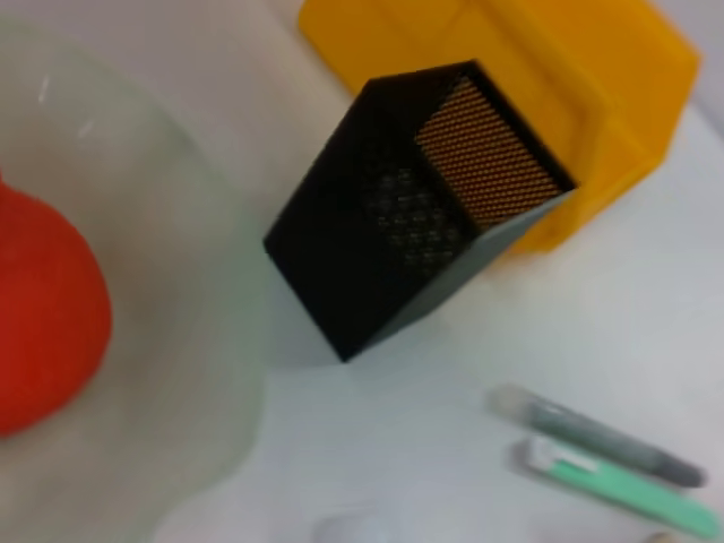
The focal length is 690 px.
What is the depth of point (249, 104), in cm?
38.4
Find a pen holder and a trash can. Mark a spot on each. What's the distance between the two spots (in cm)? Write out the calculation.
Pen holder: pixel (396, 226), depth ≈ 26.9 cm
Trash can: pixel (543, 68), depth ≈ 33.5 cm
Difference in the image plane ≈ 11.0 cm
Depth difference = 33.5 − 26.9 = 6.6 cm
Distance = √(difference in the image plane² + depth difference²) = √(11.0² + 6.6²) = 12.8 cm
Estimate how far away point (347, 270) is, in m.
0.294
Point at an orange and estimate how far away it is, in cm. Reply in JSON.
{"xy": [45, 328], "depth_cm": 20.8}
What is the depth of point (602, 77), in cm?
44.5
